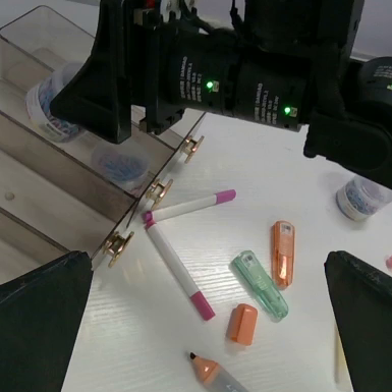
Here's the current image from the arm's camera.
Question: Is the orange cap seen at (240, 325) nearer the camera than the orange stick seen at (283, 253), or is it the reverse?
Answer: orange cap

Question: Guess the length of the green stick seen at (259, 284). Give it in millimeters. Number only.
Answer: 85

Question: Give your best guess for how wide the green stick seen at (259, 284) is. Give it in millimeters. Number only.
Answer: 29

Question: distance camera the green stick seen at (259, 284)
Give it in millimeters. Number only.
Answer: 444

